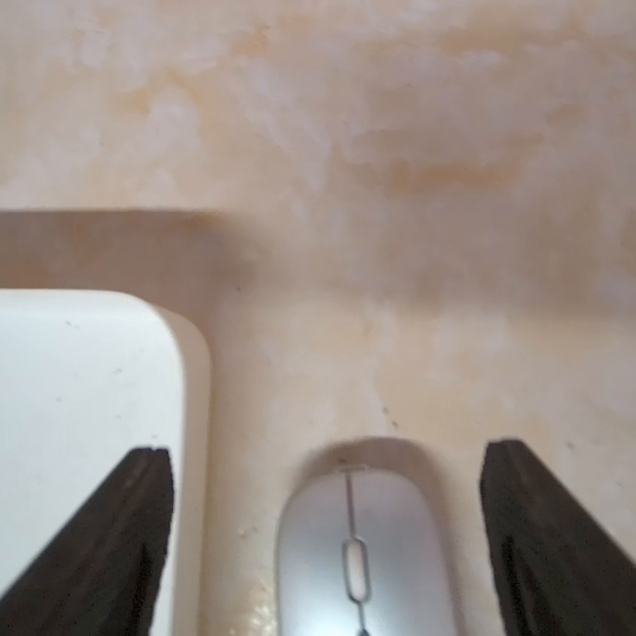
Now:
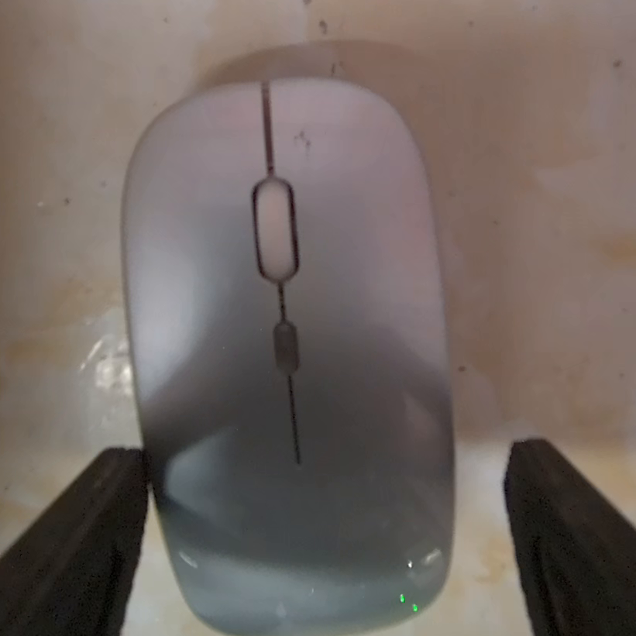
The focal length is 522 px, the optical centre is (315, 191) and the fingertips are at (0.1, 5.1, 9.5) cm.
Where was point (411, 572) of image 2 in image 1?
out of view
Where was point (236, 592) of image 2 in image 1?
out of view
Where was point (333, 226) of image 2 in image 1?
[387, 560]
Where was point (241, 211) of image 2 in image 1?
[337, 560]
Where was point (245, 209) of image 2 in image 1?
[339, 558]
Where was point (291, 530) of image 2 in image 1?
out of view
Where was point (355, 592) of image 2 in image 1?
out of view
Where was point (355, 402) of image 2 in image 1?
out of view
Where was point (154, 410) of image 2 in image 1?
out of view
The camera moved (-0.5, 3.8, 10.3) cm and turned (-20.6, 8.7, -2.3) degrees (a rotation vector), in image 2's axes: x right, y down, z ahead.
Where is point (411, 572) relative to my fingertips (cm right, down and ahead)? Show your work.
In image 1: out of view, so can't triangulate
Depth by eye ≈ 8.9 cm
Right of the camera ≈ 1.6 cm
Down from the camera ≈ 6.0 cm
From the fingertips = (right, down, depth) − fingertips = (1.6, 6.0, 8.9) − (0.1, 5.1, 9.5) = (1.5, 0.9, -0.6) cm
Would the fingertips close on that exact spot? yes
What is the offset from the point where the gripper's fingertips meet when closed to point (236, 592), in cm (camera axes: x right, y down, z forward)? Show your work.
In image 1: out of view, so can't triangulate
Depth by eye ≈ 8.8 cm
Right of the camera ≈ -1.3 cm
Down from the camera ≈ 6.3 cm
From the fingertips = (right, down, depth) − fingertips = (-1.3, 6.3, 8.8) − (0.1, 5.1, 9.5) = (-1.4, 1.2, -0.7) cm
Would the fingertips close on that exact spot? yes
